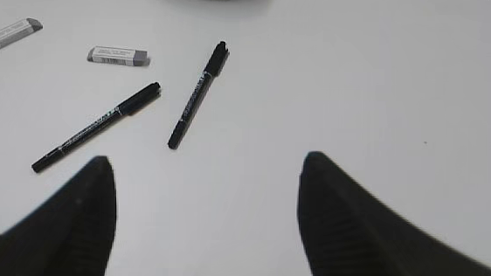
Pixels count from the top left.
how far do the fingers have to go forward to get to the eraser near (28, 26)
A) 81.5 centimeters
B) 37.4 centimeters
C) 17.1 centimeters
B)

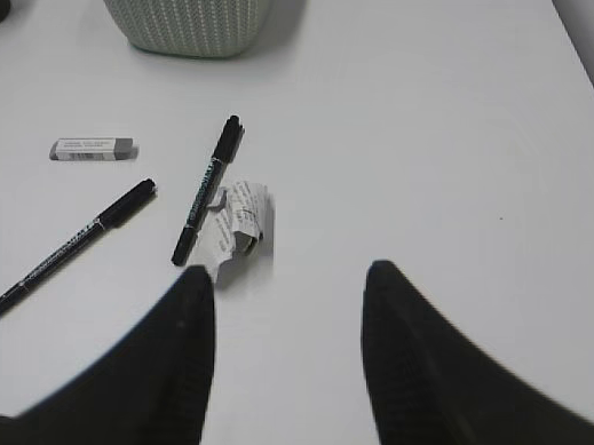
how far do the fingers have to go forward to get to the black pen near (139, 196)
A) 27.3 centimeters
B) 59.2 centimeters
A)

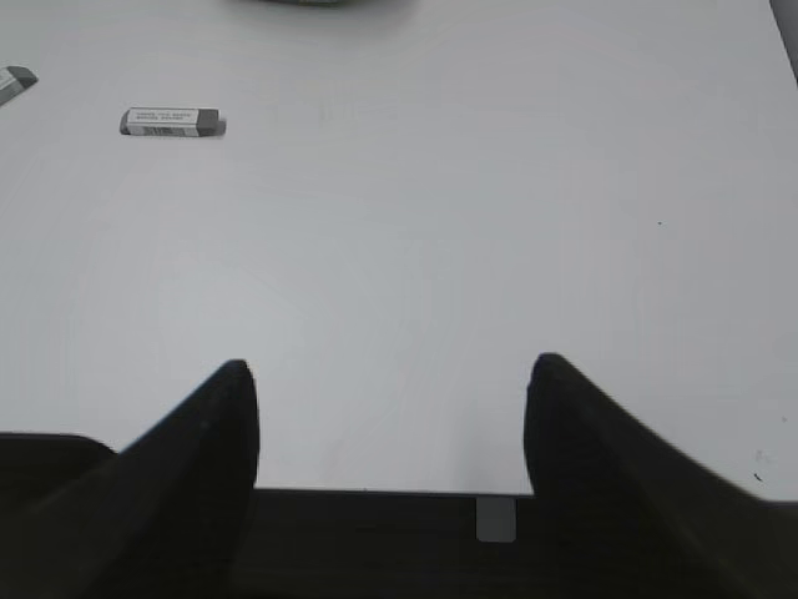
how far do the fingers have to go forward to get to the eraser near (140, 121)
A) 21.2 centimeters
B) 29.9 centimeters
B)

